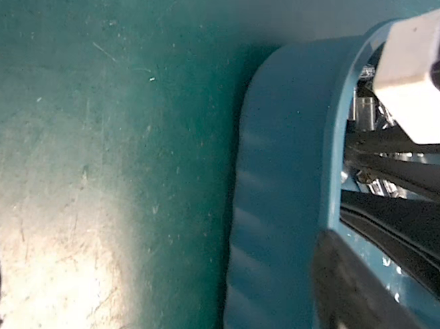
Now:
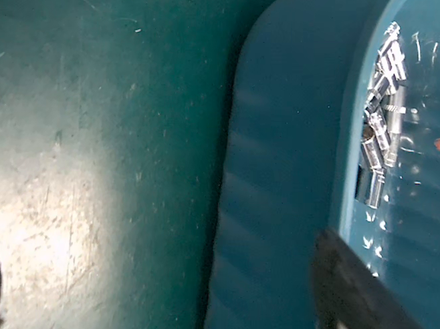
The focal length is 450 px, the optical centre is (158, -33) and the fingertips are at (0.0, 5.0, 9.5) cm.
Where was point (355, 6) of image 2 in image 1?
[332, 51]
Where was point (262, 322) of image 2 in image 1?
out of view
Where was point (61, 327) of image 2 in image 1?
out of view
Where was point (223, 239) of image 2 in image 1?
[234, 271]
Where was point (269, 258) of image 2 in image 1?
[274, 285]
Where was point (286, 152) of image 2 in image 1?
[283, 183]
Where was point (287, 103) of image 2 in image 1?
[282, 140]
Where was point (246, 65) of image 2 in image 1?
[249, 110]
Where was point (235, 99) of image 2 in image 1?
[240, 140]
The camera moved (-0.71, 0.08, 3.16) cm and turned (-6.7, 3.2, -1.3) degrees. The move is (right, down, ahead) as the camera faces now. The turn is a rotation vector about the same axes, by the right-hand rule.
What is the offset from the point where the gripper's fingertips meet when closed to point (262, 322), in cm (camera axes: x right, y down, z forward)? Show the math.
Match in image 1: out of view, so can't triangulate
Depth ≈ 15.0 cm
Right of the camera ≈ 3.5 cm
Down from the camera ≈ 11.1 cm
Offset = (right, down, depth) - fingertips = (3.5, 11.1, 15.0) - (0.0, 5.0, 9.5) = (3.5, 6.1, 5.5) cm
Between the fingers? no
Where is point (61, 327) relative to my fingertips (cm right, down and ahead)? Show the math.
Match in image 1: out of view, so can't triangulate
Depth ≈ 14.7 cm
Right of the camera ≈ -3.2 cm
Down from the camera ≈ 11.0 cm
Offset = (right, down, depth) - fingertips = (-3.2, 11.0, 14.7) - (0.0, 5.0, 9.5) = (-3.2, 6.0, 5.2) cm
Between the fingers? no
